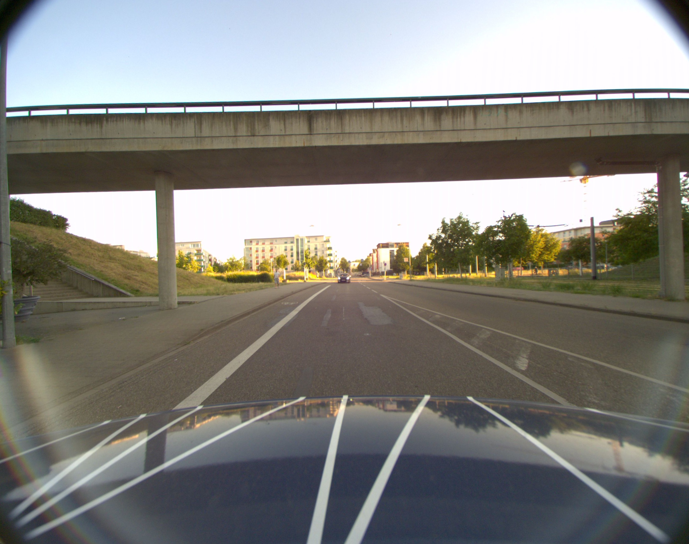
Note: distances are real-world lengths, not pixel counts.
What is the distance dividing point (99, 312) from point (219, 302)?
4.77 meters

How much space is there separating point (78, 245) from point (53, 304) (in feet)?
35.3

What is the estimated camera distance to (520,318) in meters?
8.10

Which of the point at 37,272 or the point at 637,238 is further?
the point at 637,238

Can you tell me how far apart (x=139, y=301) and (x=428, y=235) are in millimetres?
26250

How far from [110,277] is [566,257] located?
45714mm

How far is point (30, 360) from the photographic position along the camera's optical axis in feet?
15.2

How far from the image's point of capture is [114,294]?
567 inches

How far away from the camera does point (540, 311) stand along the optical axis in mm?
9158

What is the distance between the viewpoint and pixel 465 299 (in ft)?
44.2

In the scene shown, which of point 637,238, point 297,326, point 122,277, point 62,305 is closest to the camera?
point 297,326

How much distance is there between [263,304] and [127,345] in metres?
6.06

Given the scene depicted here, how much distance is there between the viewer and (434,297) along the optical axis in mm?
14511

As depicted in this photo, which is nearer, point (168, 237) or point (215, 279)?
point (168, 237)

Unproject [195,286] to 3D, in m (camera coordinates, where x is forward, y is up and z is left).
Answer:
(23.39, -1.14, 14.54)

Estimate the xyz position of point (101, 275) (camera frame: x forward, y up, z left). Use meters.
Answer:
(15.67, -0.02, 15.84)

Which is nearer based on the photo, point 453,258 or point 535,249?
point 453,258

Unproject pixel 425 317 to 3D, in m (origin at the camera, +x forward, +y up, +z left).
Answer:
(8.40, -1.49, -2.78)

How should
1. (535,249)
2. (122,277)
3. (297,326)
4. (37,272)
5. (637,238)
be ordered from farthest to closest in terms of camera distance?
(535,249) > (637,238) > (122,277) > (37,272) > (297,326)

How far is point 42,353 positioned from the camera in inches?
199

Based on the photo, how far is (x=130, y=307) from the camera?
445 inches

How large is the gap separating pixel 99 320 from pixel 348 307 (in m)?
9.25

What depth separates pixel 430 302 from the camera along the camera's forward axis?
12045 mm
